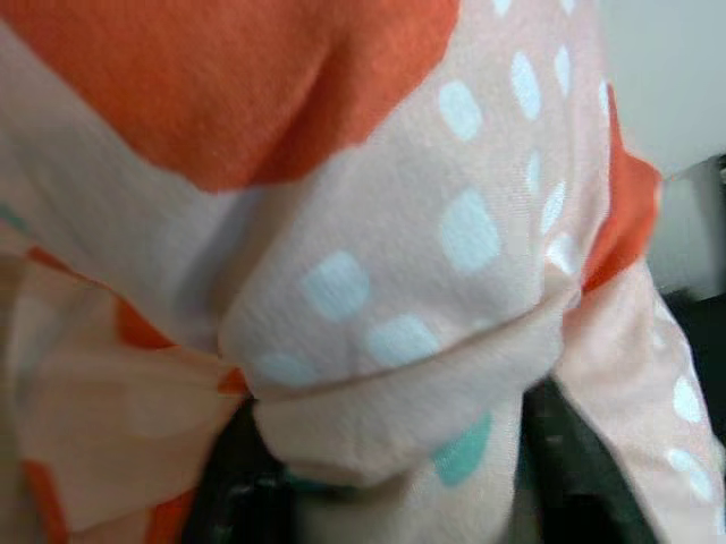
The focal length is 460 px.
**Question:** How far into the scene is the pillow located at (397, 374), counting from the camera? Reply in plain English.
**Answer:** Measured from the camera, the pillow located at (397, 374) is 2.3 inches away.

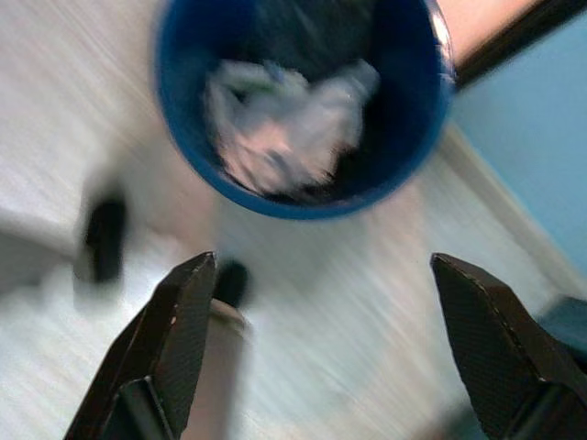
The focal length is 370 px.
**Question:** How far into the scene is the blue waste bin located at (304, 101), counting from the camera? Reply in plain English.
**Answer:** Measured from the camera, the blue waste bin located at (304, 101) is 18.4 inches away.

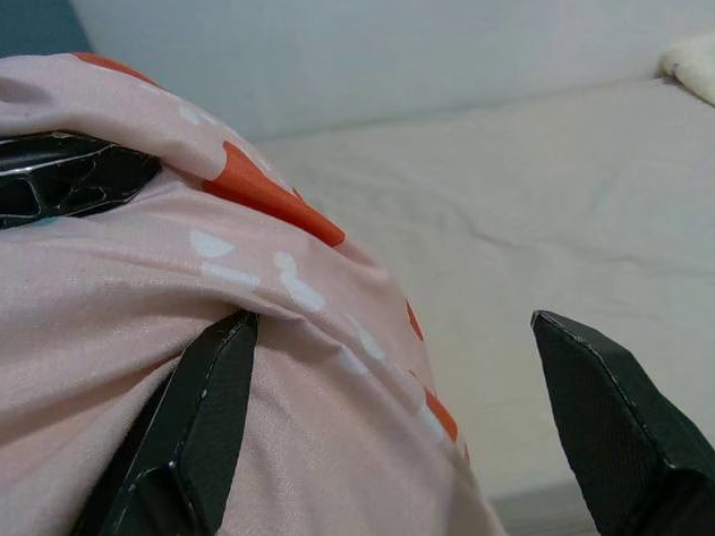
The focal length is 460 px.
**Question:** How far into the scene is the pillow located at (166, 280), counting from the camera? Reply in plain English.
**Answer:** Measured from the camera, the pillow located at (166, 280) is 3.7 inches away.

